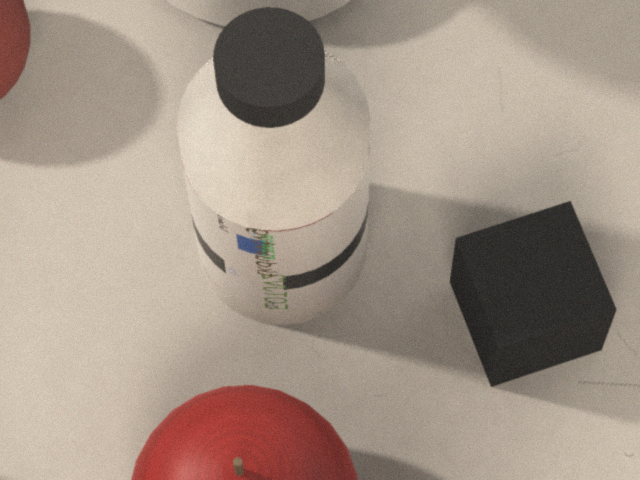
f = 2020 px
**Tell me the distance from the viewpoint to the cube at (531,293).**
From where the picture was taken, the cube at (531,293) is about 0.618 metres away.

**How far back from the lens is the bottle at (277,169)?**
The bottle at (277,169) lies at roughly 0.558 metres from the camera.

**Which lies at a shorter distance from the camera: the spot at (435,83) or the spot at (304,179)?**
Comparing the spot at (435,83) with the spot at (304,179), the nearer to the camera is the spot at (304,179).

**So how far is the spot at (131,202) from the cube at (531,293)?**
The spot at (131,202) and the cube at (531,293) are 0.142 metres apart.

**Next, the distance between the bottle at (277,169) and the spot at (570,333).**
Going straight from the bottle at (277,169) to the spot at (570,333) covers 0.120 metres.

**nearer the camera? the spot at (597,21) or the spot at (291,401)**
Between the spot at (597,21) and the spot at (291,401), the lens is nearest to the spot at (291,401).

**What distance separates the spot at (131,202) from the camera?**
The estimated depth of the spot at (131,202) from the camera is 0.672 metres.

